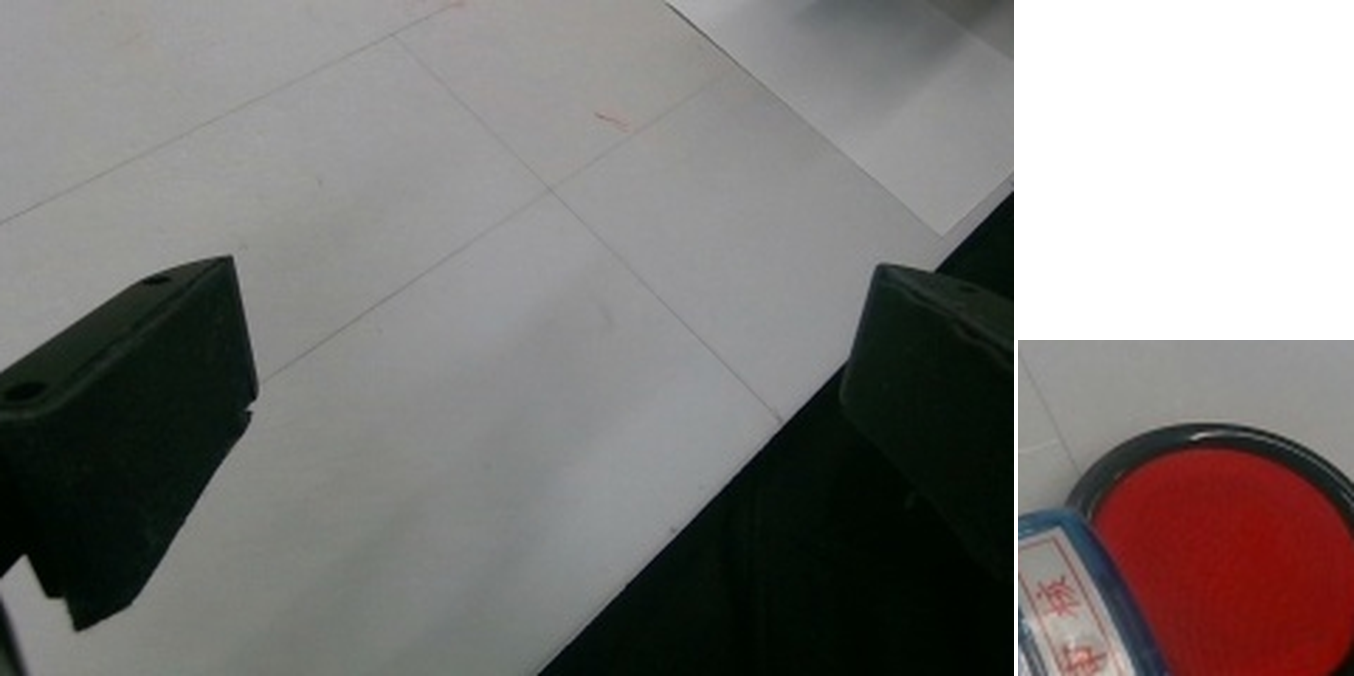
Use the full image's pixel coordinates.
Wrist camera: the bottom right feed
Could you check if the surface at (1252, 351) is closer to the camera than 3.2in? no
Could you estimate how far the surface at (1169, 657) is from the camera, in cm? 13.8cm
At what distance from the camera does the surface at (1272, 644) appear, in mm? 145mm
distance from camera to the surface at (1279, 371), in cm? 19.6cm
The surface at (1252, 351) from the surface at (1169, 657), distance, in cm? 9.1cm
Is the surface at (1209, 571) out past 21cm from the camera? no
